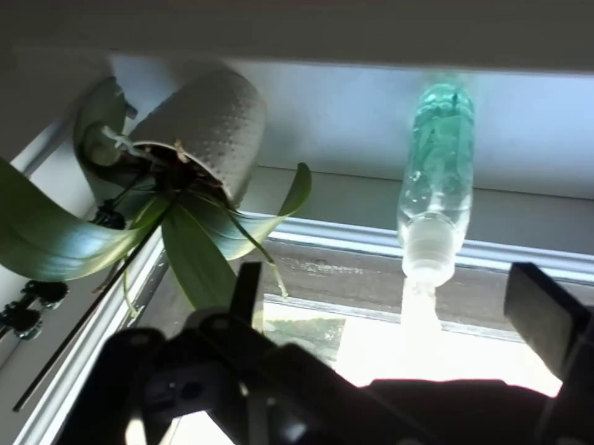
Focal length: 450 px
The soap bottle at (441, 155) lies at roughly 27 cm from the camera.
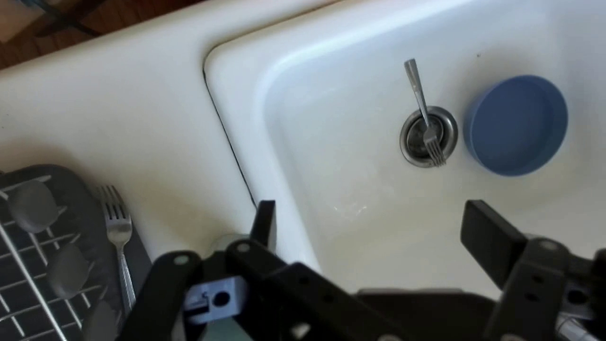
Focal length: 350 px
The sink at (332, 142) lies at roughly 55 cm from the camera.
